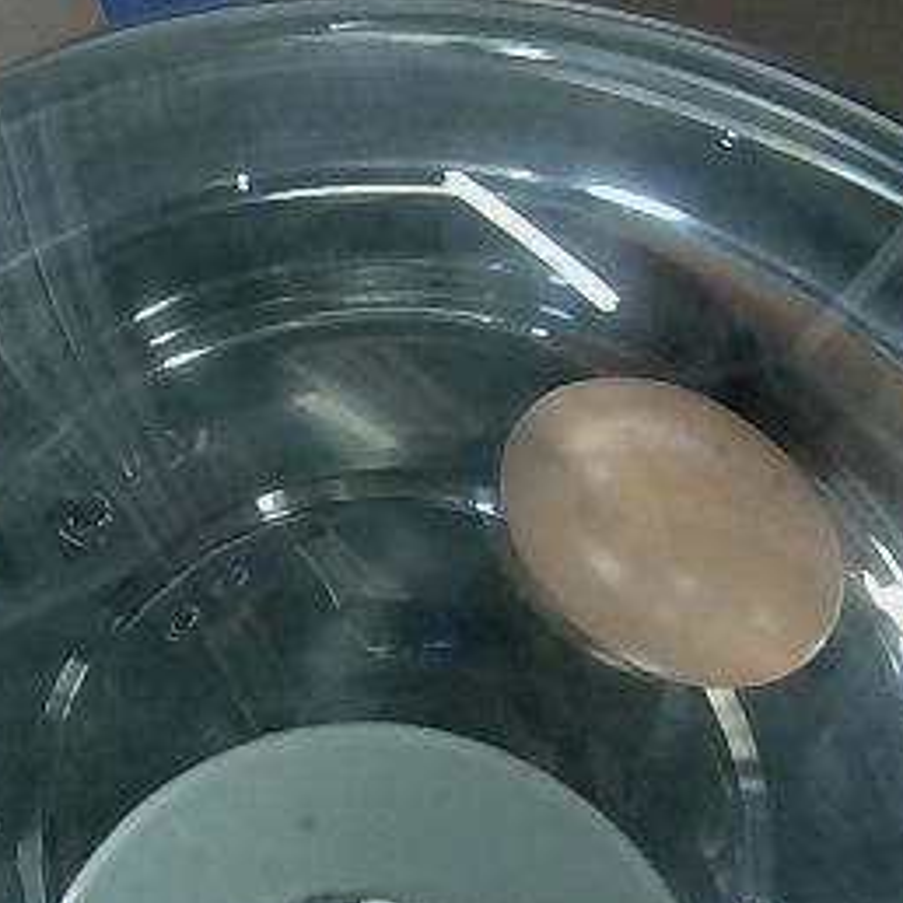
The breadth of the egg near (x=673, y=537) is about 5.7cm.
